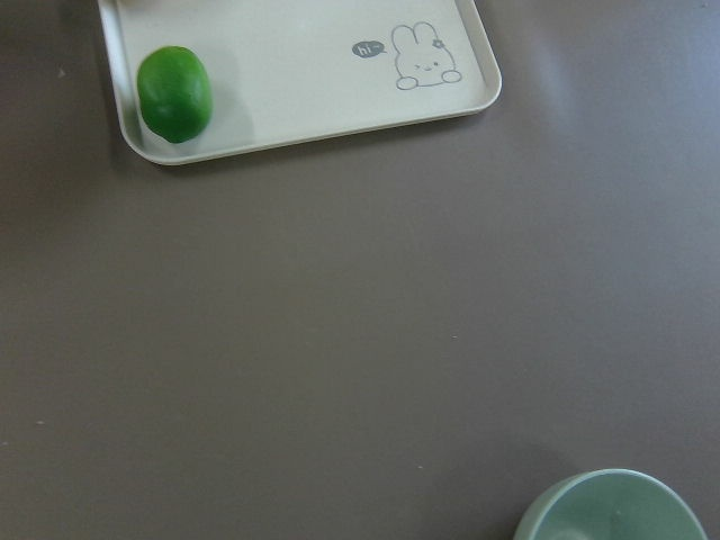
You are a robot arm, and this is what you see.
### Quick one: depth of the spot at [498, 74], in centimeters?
45.3 cm

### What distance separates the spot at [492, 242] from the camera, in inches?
16.6 in

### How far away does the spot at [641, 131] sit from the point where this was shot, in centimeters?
47.7 cm

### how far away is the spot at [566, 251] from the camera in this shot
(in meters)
0.432 m

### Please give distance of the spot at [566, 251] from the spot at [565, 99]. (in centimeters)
14.5 cm

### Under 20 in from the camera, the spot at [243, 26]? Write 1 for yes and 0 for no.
1

